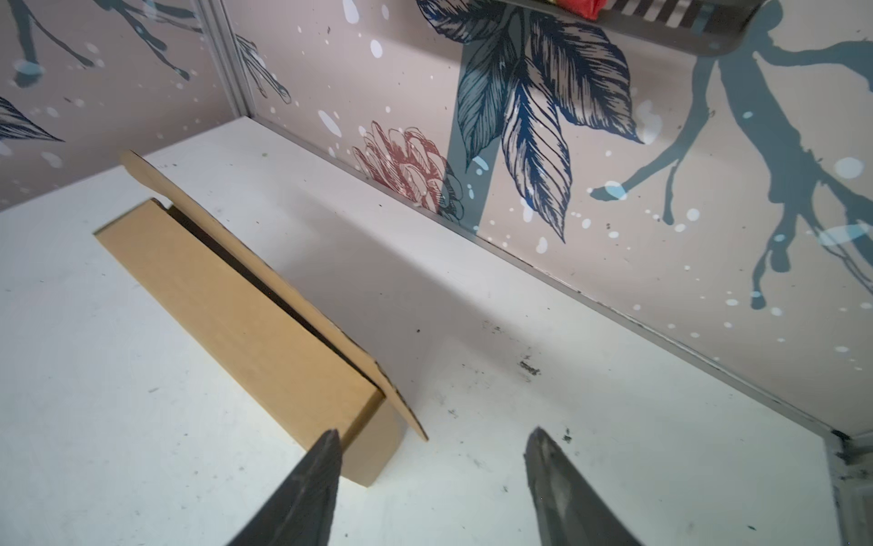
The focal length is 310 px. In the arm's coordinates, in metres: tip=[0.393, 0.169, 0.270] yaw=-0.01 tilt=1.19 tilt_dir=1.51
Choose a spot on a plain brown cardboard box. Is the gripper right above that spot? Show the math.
Plain brown cardboard box: pixel (286, 353)
Where the gripper would land: (398, 519)
Offset right in the picture ≈ -0.087 m
Offset up in the picture ≈ 0.072 m
Picture right, in the arm's axes = (cos(yaw), sin(yaw)) = (cos(-0.01), sin(-0.01)) = (1.000, -0.010)
Picture up, in the arm's axes = (-sin(yaw), cos(yaw)) = (0.010, 1.000)
Move = offset right · picture right + offset up · picture up = -0.087 · (1.000, -0.010) + 0.072 · (0.010, 1.000) = (-0.086, 0.073) m
Target = tip + move = (0.393, 0.169) + (-0.086, 0.073) = (0.307, 0.242) m
Length of the move = √((-0.086)² + 0.073²) = 0.113 m
Lined up (within 0.02 m)? 0.113 ≥ 0.02, so no
